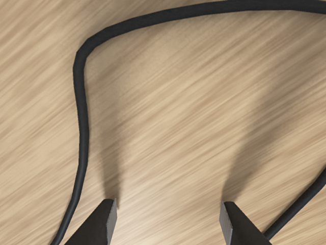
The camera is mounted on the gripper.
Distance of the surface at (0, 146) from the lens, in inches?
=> 4.5in
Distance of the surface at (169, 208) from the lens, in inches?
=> 5.2in
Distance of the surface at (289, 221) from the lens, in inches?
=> 5.4in
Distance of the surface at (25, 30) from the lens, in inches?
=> 3.7in
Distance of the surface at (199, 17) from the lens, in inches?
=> 3.7in
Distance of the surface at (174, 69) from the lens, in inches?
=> 4.0in
